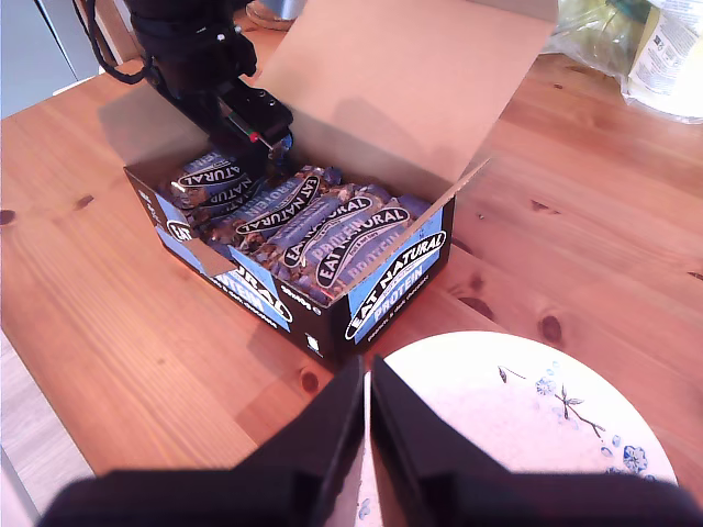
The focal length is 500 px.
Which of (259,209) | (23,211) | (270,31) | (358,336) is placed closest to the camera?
(358,336)

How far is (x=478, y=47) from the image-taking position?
38.1 cm

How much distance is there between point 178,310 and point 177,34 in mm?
212

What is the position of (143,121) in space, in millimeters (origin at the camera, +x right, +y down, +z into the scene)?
(-180, -121, 418)

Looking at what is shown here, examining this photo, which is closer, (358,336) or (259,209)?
(358,336)

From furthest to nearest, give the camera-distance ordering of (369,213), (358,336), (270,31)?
(270,31) > (369,213) > (358,336)

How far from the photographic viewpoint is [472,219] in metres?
0.47

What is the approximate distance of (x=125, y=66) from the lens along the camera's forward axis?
0.72 m

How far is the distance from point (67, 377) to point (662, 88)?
24.80 inches

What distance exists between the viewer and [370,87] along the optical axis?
413 millimetres

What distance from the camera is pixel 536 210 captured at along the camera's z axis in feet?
1.53

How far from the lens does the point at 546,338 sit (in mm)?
375

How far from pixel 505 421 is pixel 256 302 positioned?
7.73 inches

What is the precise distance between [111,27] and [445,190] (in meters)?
0.59

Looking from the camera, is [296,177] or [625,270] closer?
[625,270]

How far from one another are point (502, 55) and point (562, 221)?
0.536ft

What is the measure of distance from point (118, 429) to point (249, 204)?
0.21m

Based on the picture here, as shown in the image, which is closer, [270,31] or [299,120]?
[299,120]

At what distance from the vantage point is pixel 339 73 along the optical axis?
0.43 metres

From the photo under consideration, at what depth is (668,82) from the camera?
20.62 inches

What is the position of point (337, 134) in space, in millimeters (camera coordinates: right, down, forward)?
(-18, -113, 425)

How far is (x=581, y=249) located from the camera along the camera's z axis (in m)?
0.43

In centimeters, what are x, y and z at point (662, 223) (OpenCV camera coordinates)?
(27.1, -3.8, 44.5)
